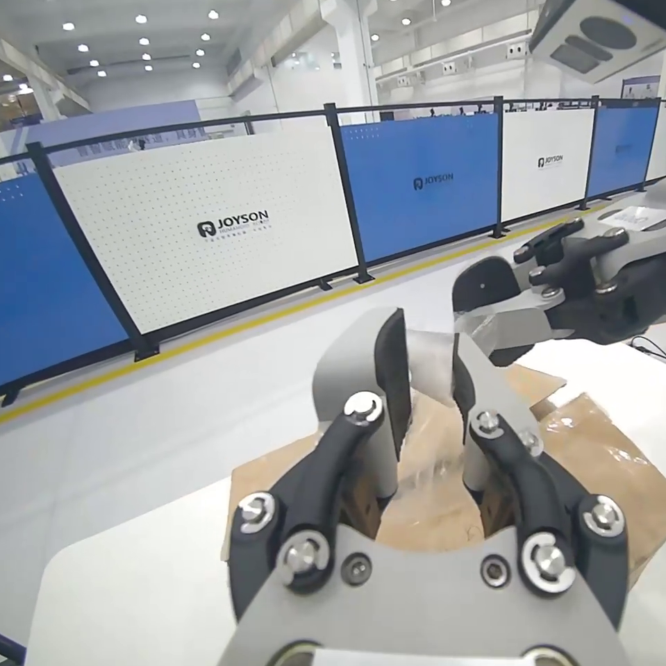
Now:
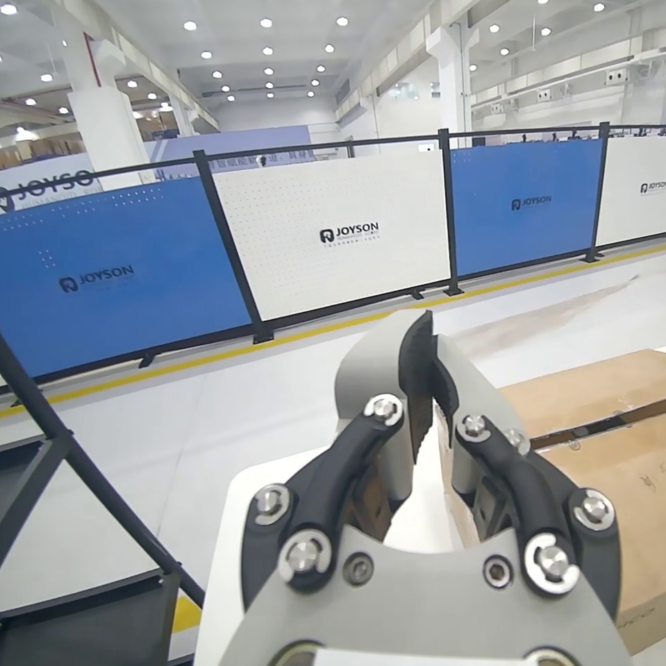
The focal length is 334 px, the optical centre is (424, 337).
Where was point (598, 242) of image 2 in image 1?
[503, 217]
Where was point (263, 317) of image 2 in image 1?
[142, 329]
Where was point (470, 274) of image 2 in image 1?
[379, 259]
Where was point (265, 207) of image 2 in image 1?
[128, 201]
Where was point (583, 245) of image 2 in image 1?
[490, 221]
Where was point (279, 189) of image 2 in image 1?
[143, 179]
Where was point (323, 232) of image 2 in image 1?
[201, 225]
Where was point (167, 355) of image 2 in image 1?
[34, 387]
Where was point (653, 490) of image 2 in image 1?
hidden
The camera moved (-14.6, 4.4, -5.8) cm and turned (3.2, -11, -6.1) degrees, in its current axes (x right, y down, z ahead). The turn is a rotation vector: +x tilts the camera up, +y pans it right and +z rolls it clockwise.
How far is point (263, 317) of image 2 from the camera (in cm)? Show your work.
In image 1: (142, 329)
Lens distortion: too large to triangulate
Estimated depth ≈ 219.9 cm
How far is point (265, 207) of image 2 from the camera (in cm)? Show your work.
In image 1: (128, 201)
Lens distortion: too large to triangulate
Estimated depth ≈ 194.6 cm
